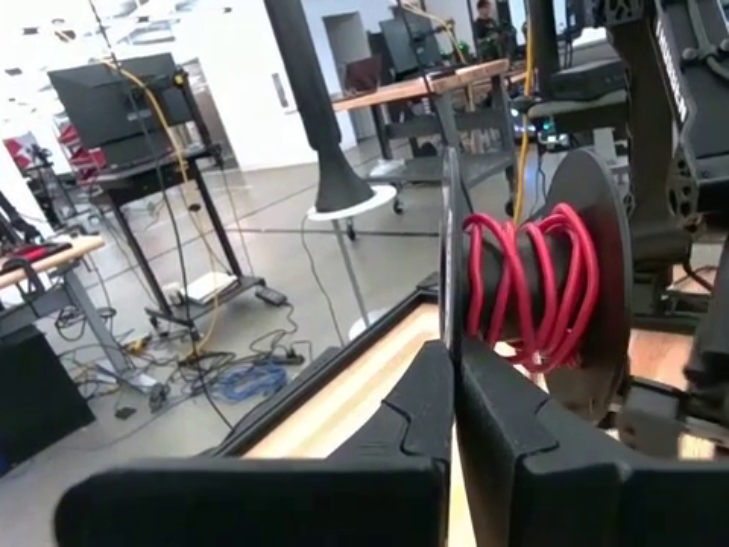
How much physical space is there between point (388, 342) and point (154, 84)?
2.17 meters

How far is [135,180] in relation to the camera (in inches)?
100.36

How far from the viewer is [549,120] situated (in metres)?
1.01

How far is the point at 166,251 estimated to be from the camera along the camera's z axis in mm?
3384

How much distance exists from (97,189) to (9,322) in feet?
2.35

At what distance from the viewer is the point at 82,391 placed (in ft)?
8.38

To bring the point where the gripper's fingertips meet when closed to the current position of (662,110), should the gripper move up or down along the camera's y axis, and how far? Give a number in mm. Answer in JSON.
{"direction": "up", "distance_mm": 180}

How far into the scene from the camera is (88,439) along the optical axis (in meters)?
2.23

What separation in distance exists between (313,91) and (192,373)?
149.4 cm

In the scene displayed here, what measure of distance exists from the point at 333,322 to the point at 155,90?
4.616 feet

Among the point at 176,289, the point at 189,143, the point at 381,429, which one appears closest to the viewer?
the point at 381,429

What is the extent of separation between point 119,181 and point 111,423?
1.13m

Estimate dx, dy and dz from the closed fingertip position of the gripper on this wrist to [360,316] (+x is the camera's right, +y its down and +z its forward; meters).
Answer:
(-0.034, 0.203, 2.447)

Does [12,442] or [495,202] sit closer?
[12,442]

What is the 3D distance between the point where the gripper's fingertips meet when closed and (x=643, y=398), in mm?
187

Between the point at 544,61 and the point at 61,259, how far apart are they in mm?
1980

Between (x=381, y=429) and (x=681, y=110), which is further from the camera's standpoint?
(x=681, y=110)

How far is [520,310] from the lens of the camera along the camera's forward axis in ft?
0.43

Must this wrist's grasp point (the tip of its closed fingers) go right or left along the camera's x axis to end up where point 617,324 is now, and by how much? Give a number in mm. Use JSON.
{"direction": "right", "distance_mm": 44}

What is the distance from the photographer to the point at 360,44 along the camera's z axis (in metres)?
4.92

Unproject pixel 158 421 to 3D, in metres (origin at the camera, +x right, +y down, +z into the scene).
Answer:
(-0.889, 0.645, 2.211)

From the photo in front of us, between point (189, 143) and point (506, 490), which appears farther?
point (189, 143)

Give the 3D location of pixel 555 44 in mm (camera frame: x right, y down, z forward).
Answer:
(394, -473, 985)

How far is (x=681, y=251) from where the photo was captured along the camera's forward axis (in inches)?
21.56

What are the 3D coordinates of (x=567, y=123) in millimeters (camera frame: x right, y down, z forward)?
(423, -312, 993)

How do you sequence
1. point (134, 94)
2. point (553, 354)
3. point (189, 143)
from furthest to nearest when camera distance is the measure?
point (189, 143) > point (134, 94) > point (553, 354)

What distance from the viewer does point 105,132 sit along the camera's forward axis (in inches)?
94.13
